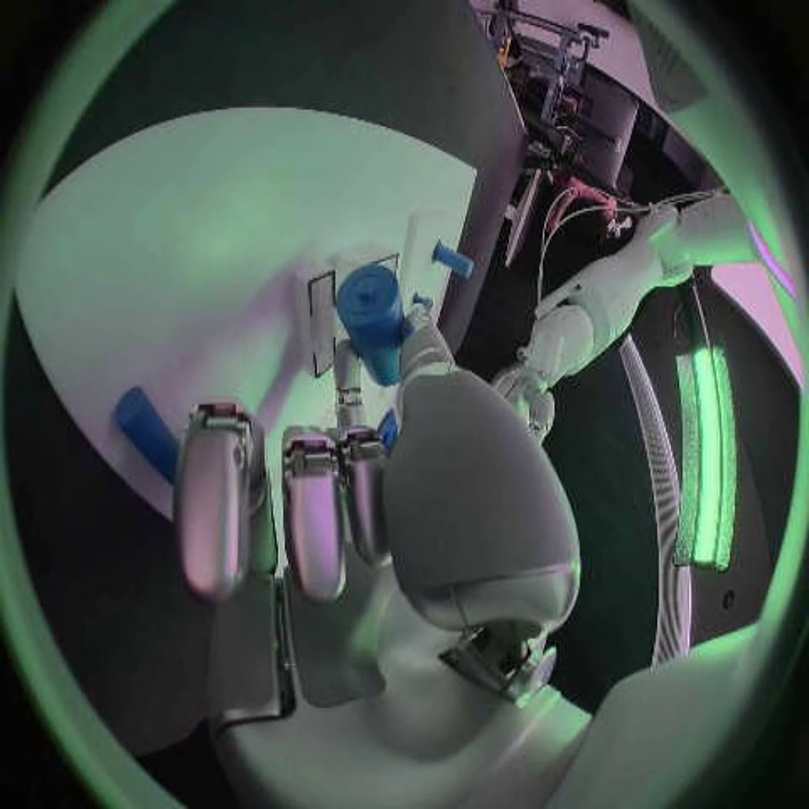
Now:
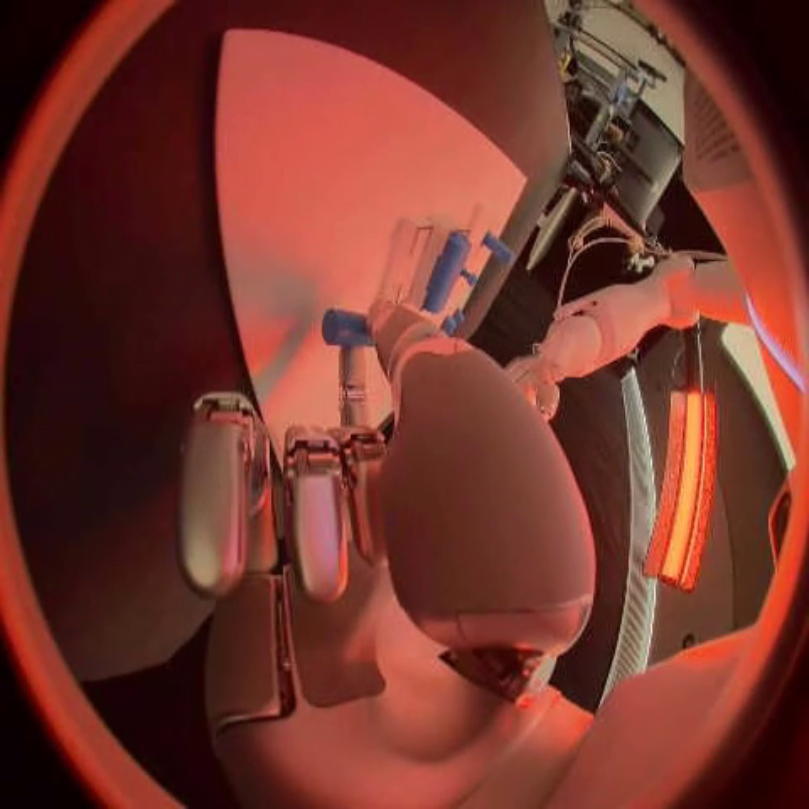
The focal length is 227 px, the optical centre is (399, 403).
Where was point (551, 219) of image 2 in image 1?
[522, 207]
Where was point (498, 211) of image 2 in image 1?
[446, 218]
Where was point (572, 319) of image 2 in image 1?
[556, 312]
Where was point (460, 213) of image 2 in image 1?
[388, 238]
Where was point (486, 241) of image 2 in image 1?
[436, 258]
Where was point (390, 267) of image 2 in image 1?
[297, 342]
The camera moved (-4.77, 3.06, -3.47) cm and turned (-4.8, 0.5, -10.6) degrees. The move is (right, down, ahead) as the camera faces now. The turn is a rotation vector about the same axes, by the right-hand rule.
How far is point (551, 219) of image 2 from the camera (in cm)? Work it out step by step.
In image 1: (522, 207)
Lens distortion: too large to triangulate
Estimated depth ~ 112.1 cm
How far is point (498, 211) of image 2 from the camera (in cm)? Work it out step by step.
In image 1: (446, 218)
Lens distortion: too large to triangulate
Estimated depth ~ 24.1 cm
